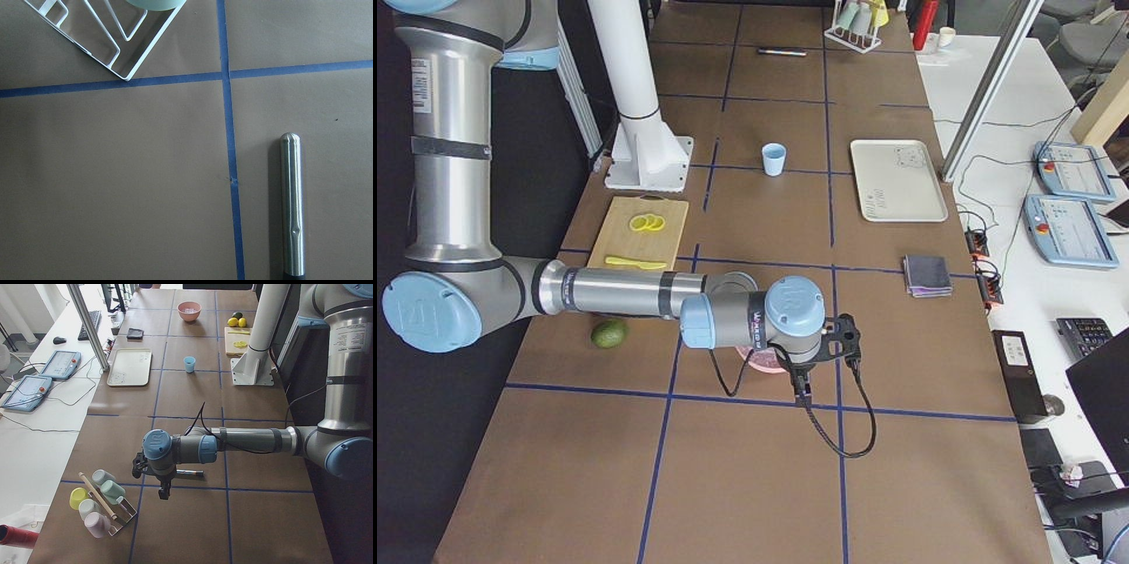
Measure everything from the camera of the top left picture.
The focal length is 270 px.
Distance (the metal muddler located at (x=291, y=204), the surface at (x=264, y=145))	3.1 inches
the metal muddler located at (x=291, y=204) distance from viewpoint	13.0 inches
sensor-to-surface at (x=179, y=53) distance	13.2 inches
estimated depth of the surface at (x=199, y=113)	13.3 inches
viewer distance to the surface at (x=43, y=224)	13.4 inches
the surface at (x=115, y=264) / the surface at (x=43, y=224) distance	4.1 inches
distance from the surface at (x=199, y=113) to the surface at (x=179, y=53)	3.0 inches
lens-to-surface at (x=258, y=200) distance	13.5 inches
